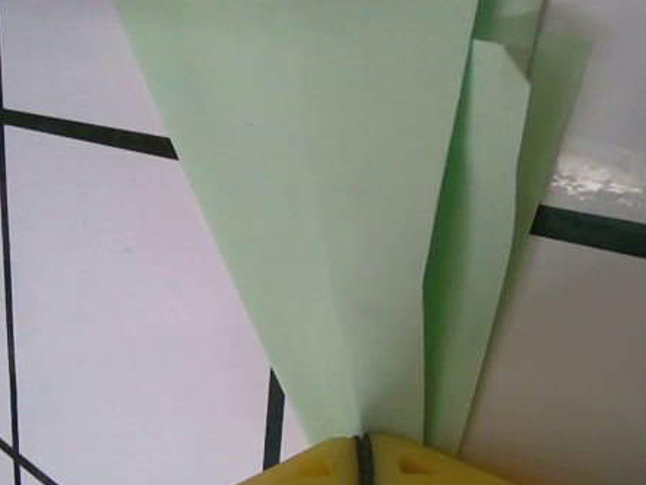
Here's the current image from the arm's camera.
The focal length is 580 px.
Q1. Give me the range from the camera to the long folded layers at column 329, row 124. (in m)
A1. 0.085 m

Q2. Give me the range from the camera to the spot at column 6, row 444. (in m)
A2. 0.180 m

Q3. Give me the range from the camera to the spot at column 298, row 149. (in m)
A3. 0.089 m

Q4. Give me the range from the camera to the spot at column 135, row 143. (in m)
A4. 0.121 m

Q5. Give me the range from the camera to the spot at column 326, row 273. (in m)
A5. 0.090 m

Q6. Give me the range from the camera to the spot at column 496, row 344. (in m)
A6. 0.078 m

